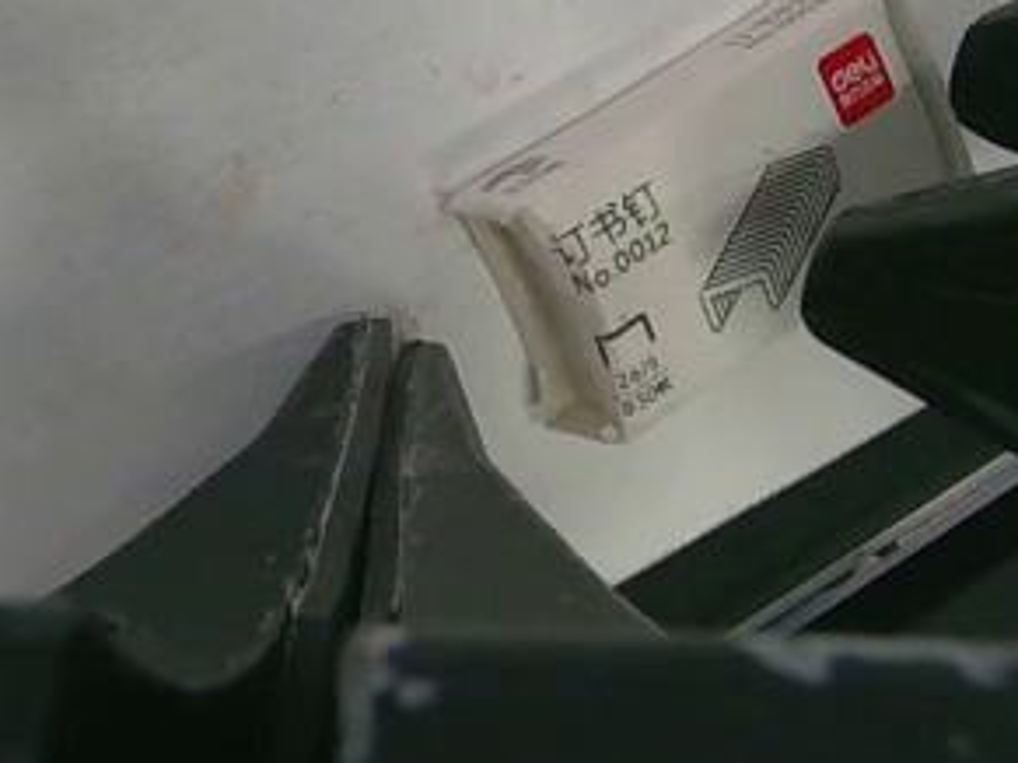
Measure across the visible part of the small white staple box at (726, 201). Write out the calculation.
True size: about 5.5 cm
Opposite edges: (515, 328), (932, 78)
Size in pixels = sqrt((932 - 515)^2 + (328 - 78)^2) = 486 px
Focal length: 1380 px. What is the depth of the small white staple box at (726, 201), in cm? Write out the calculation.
Distance from the camera = focal length * true size / size in pixels = 1380 * 5.5 / 486 = 15.6 cm
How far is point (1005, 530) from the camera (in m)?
0.21
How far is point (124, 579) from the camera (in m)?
0.08
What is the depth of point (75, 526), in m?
0.14
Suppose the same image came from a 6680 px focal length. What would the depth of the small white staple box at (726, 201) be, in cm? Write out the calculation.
Distance from the camera = focal length * true size / size in pixels = 6680 * 5.5 / 486 = 75.6 cm
